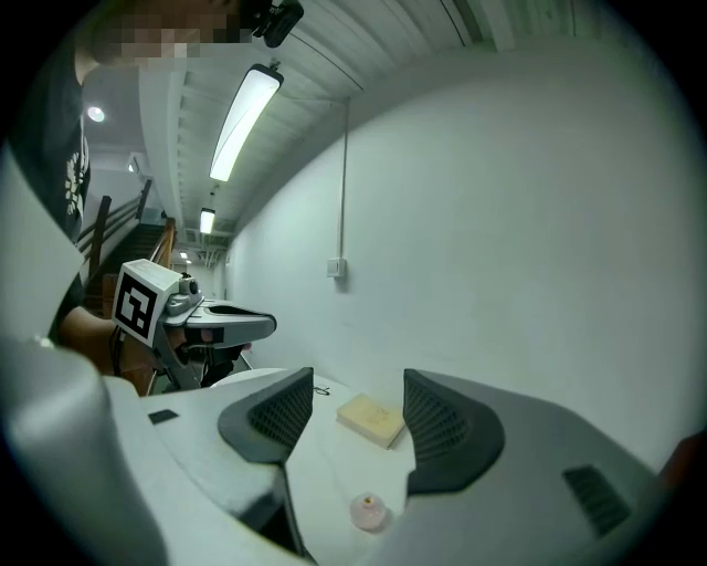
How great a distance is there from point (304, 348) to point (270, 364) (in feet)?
2.511

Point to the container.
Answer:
(369,511)

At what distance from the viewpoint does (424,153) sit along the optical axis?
531mm

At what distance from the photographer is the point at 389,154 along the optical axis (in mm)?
638

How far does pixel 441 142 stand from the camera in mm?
481

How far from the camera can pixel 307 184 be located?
107.7 centimetres

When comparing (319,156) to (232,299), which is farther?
(232,299)

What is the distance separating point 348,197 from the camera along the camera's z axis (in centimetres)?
80.1

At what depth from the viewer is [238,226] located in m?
2.766

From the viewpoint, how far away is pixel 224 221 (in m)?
3.057

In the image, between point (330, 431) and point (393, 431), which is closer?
point (393, 431)

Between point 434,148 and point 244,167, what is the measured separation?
2129 mm

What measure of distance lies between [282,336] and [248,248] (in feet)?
4.979

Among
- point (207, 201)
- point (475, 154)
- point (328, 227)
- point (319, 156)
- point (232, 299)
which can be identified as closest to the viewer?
point (475, 154)

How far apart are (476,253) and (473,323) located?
0.698 feet

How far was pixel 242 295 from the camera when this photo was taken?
2191mm

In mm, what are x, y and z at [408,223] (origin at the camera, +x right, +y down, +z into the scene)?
(205, -233, 590)

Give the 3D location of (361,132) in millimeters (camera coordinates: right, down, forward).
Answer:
(45, -871, 746)
